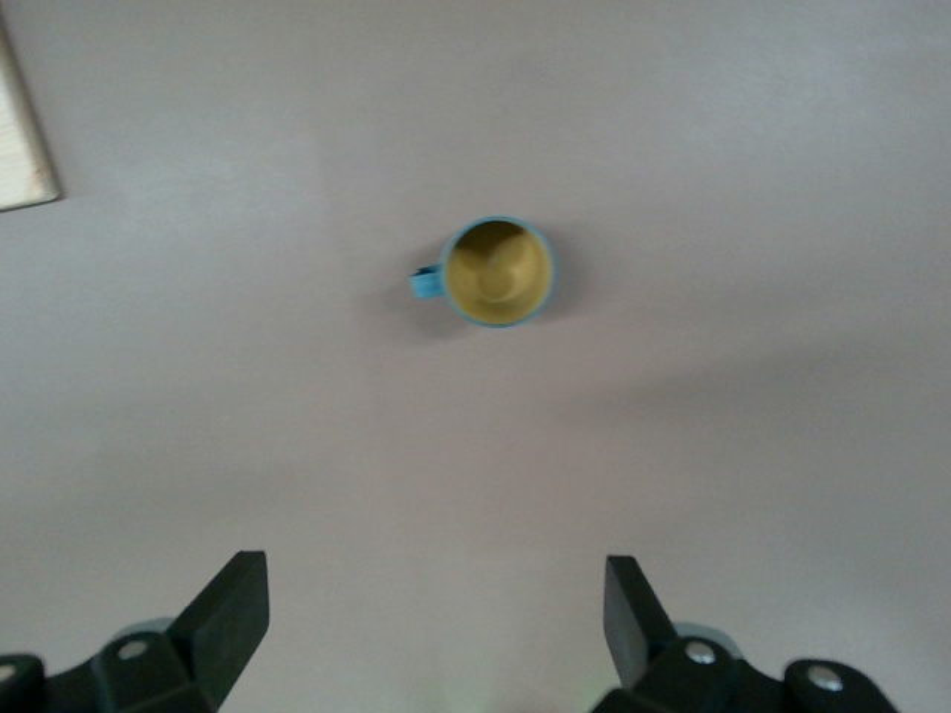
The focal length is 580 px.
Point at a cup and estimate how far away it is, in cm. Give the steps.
Location: (494, 271)
Endpoints: (453, 238), (529, 317)
Size in the image = √((529 − 453)² + (317 − 238)²) = 110 px
True size ≈ 9.5 cm
Distance from the camera = focal length × true size ÷ size in the image = 580 × 9.5 ÷ 110 = 50.1 cm
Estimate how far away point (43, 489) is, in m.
0.560
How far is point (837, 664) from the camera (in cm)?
9.9
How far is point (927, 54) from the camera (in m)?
0.473
